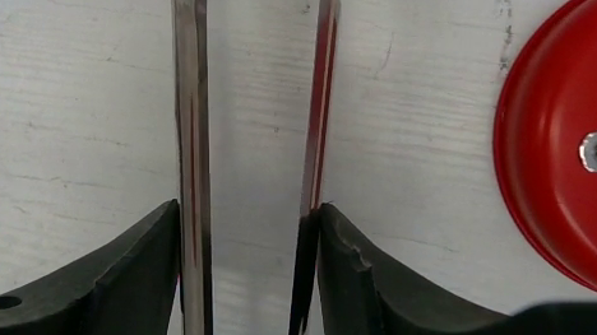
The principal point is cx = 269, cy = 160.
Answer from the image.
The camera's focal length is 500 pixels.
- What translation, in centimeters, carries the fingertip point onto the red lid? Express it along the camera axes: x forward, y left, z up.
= (-0.7, -10.0, 4.2)
